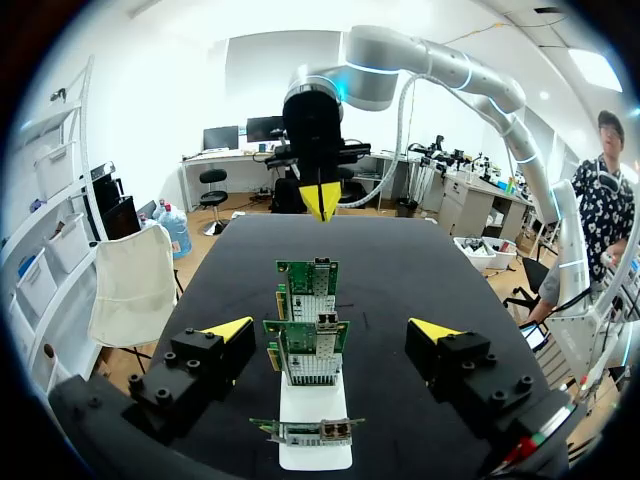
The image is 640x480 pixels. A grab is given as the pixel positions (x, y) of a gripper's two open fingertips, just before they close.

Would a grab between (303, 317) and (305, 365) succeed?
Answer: Yes

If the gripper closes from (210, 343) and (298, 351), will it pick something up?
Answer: No

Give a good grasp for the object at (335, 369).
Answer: [[260, 330], [353, 346]]

